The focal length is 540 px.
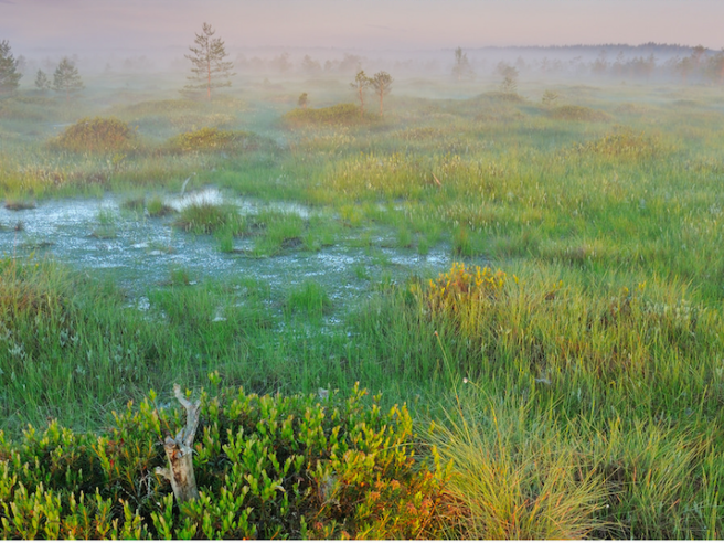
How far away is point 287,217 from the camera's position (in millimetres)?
9479

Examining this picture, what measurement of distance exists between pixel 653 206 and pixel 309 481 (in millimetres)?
8833

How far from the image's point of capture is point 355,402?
9.38 feet

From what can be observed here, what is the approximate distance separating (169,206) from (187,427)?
364 inches

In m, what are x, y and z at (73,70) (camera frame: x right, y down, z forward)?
(-26.43, -18.43, 48.19)

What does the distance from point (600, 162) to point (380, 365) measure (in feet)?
39.6

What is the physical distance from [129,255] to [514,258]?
544 cm

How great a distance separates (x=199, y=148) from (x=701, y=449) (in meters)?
17.5

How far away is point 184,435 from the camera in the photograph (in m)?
2.25

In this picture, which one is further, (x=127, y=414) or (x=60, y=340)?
(x=60, y=340)

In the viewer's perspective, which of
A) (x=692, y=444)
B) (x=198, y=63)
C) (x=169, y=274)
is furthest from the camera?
(x=198, y=63)

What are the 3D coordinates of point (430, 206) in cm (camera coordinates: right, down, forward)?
(125, -118, 983)

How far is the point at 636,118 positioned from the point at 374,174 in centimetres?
2827

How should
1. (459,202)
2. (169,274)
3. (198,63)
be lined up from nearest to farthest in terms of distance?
1. (169,274)
2. (459,202)
3. (198,63)

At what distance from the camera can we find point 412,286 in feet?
17.9

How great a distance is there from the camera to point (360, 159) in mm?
14896

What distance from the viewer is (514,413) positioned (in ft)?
10.3

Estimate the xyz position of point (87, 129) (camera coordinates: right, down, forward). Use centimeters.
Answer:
(-998, -516, 1916)

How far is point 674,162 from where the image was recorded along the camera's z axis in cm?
1407

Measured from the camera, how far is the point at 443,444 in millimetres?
2865

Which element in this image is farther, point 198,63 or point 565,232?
point 198,63

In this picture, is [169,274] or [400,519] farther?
[169,274]

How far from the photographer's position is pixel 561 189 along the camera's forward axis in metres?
10.6
